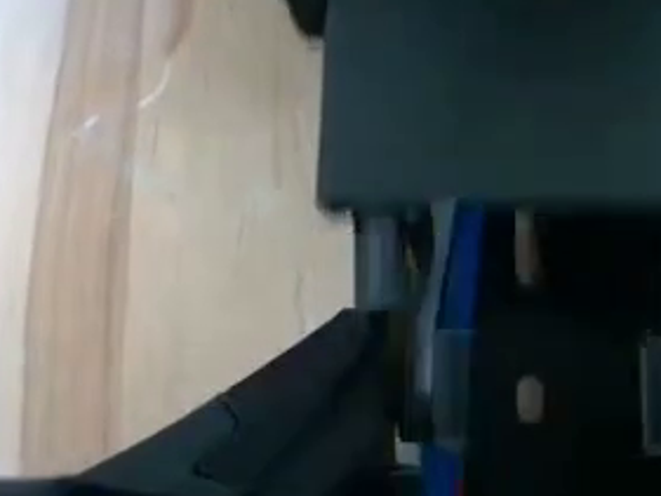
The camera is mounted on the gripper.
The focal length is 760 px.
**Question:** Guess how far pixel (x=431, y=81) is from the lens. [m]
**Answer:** Roughly 0.084 m.

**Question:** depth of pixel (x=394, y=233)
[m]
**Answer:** Roughly 0.093 m.

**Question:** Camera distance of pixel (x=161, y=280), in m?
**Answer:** Roughly 0.132 m.

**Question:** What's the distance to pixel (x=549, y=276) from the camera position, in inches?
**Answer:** Roughly 4.3 in.

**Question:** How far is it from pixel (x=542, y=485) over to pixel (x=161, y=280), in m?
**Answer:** Roughly 0.069 m.

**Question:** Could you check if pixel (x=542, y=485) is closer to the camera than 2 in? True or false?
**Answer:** False.

